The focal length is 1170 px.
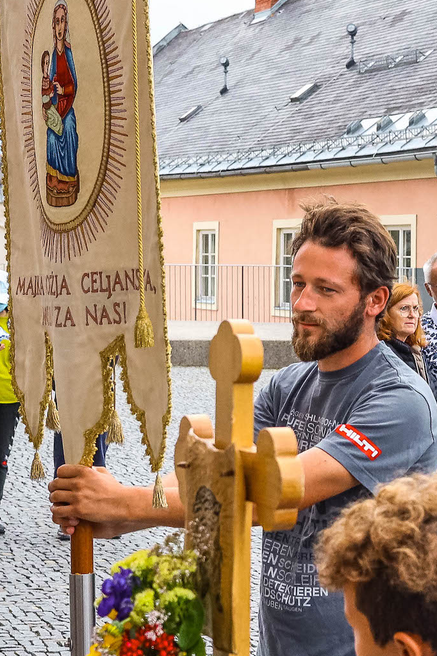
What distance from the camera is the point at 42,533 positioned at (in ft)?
25.9

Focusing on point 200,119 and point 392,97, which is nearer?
point 392,97

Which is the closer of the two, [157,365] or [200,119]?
[157,365]

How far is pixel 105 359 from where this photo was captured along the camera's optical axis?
8.93 feet

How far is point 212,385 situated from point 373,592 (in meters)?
14.9

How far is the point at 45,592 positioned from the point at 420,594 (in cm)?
518

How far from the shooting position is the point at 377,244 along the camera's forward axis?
2.36 meters

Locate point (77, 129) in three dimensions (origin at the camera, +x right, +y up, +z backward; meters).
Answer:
(-0.33, 0.47, -2.75)

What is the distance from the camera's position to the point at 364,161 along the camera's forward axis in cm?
2300

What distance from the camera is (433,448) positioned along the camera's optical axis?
237cm

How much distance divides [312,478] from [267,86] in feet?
94.1

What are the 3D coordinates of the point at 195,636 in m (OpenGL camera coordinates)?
(-0.04, -0.49, -1.87)

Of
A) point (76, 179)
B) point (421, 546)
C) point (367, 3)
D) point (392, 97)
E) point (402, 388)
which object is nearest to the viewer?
point (421, 546)

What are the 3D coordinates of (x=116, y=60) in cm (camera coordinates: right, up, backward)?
(-23, 60, -259)

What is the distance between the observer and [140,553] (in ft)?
6.39

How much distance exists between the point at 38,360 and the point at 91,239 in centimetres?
46

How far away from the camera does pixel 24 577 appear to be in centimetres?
668

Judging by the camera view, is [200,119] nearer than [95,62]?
No

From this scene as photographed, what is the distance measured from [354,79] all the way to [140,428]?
2510cm

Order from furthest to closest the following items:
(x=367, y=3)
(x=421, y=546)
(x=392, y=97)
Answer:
1. (x=367, y=3)
2. (x=392, y=97)
3. (x=421, y=546)

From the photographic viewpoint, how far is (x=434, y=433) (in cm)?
237

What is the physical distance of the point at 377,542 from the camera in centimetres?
147

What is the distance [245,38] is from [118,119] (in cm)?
3220
